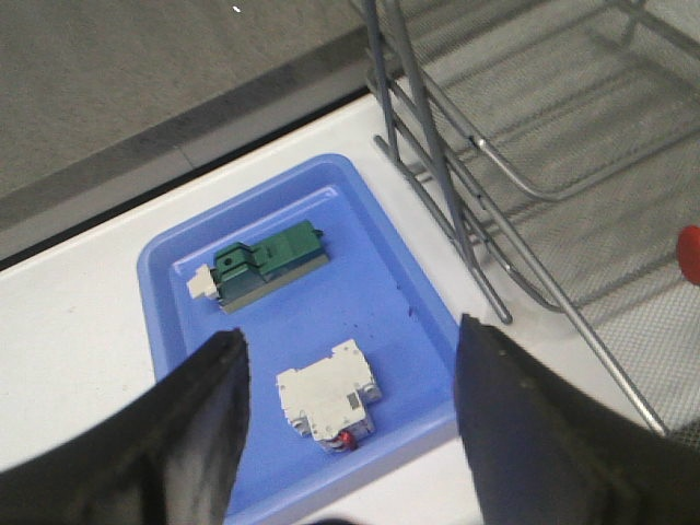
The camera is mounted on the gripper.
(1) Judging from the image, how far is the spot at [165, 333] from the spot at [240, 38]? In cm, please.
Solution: 33 centimeters or so.
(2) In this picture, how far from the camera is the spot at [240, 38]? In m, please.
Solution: I'd estimate 0.61 meters.
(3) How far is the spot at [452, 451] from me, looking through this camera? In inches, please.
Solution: I'd say 16 inches.
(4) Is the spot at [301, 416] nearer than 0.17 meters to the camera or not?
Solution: no
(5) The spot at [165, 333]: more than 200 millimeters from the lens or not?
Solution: yes
